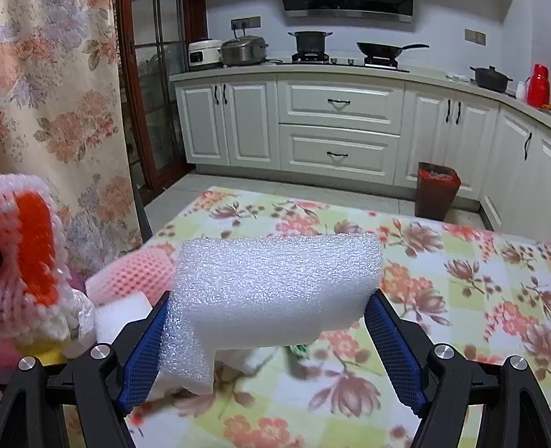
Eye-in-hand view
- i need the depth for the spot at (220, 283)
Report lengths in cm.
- I'd estimate 10.8 centimeters.
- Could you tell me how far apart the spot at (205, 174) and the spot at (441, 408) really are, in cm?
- It comes to 219.0 centimeters.
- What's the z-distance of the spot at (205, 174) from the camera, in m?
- Roughly 2.116 meters from the viewpoint.
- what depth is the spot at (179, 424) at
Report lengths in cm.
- 20.7 centimeters.
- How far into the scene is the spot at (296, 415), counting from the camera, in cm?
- Approximately 21.5 centimeters.
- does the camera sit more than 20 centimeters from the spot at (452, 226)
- Yes.
